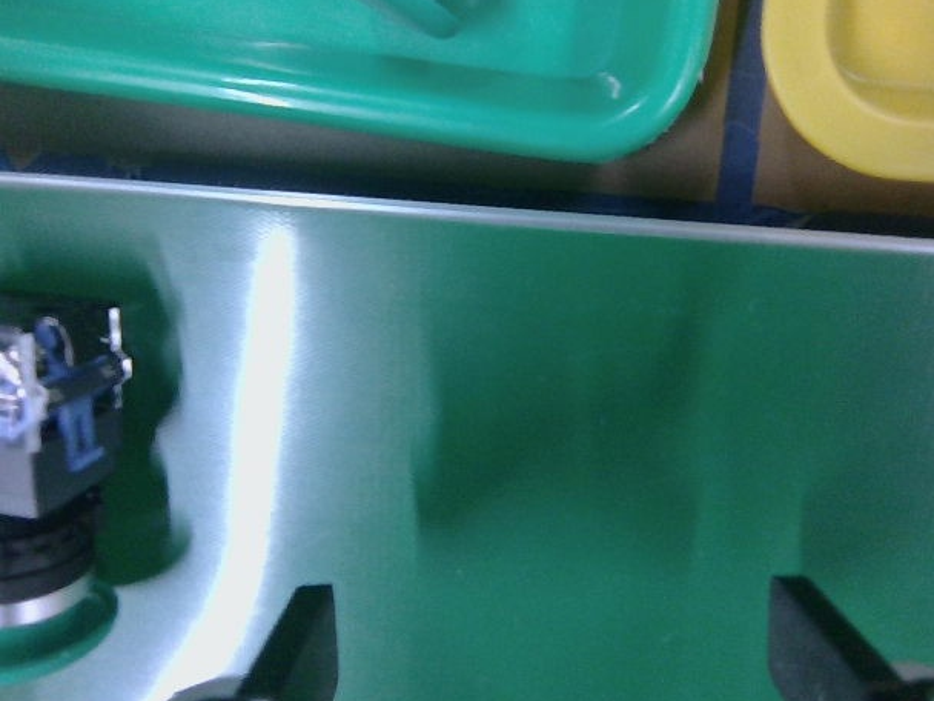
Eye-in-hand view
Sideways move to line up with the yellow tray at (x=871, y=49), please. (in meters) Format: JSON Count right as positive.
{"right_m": 0.09}
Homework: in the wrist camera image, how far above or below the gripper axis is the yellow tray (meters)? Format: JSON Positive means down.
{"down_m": -0.13}
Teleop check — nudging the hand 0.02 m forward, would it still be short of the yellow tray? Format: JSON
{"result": true}
